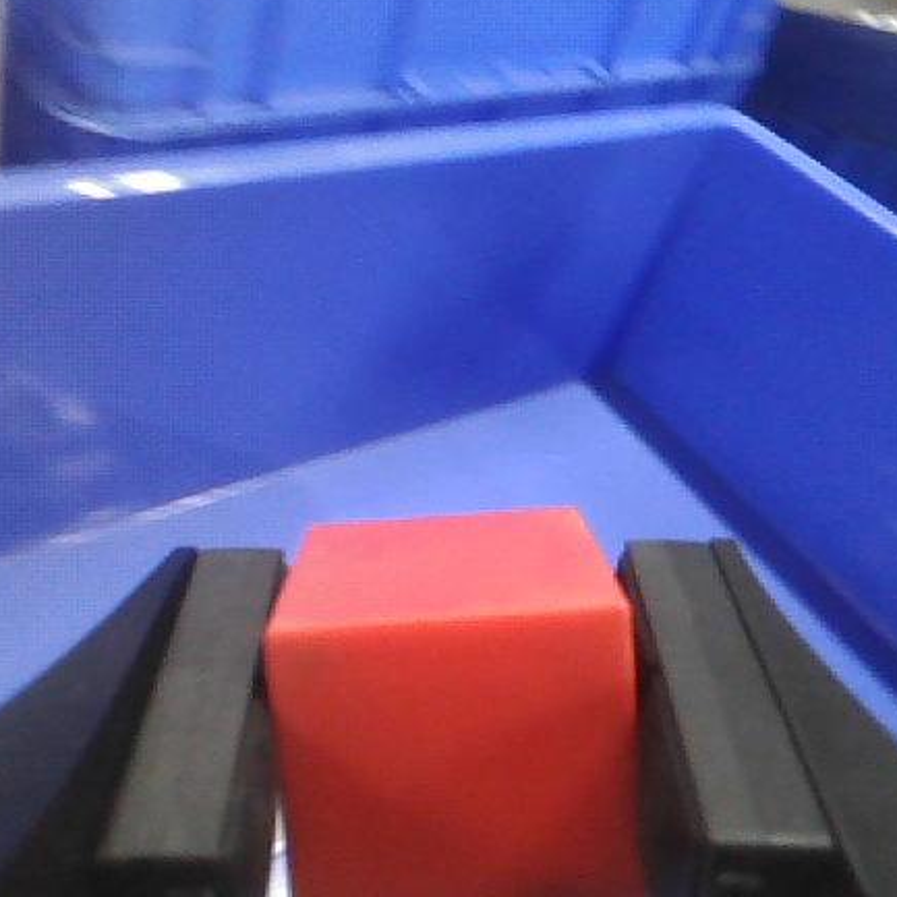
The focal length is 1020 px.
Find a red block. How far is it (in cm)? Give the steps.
Location: (452, 657)
Opposite edges: (274, 717), (632, 701)
Span in the image = sqrt((632 - 274)^2 + (717 - 701)^2) = 358 px
Physical span ≈ 3.2 cm
Depth = focal length * physical span / span in the image = 1020 * 3.2 / 358 = 9.1 cm
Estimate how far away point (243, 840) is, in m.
0.074
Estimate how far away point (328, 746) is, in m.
0.093
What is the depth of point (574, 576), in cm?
10.0
